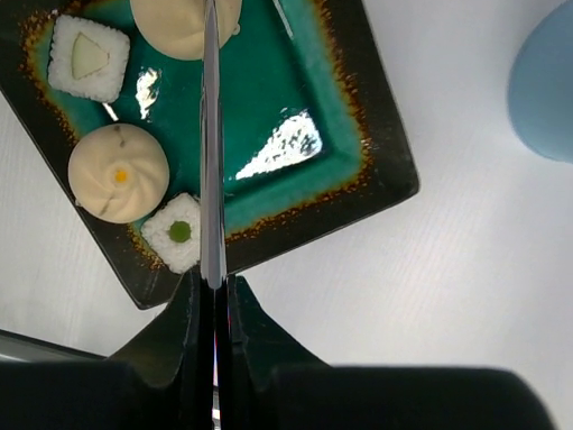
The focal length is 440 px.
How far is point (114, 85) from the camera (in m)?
0.243
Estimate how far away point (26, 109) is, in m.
0.258
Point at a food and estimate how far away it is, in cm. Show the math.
Pixel: (107, 181)
Edges: (68, 173), (168, 173)
Apparent size = 168 - 68 = 100 px
True size: about 5.7 cm
Depth = focal length * true size / apparent size = 440 * 5.7 / 100 = 25.1 cm
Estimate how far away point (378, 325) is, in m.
0.338
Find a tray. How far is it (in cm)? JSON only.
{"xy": [376, 170], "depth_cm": 27.6}
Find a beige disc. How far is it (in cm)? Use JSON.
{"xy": [166, 7], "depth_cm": 20.4}
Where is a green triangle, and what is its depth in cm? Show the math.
Pixel: (90, 57)
Edges: (73, 77), (97, 43)
Apparent size = sqrt((97 - 73)^2 + (77 - 43)^2) = 42 px
True size: about 2.2 cm
Depth = focal length * true size / apparent size = 440 * 2.2 / 42 = 23.0 cm
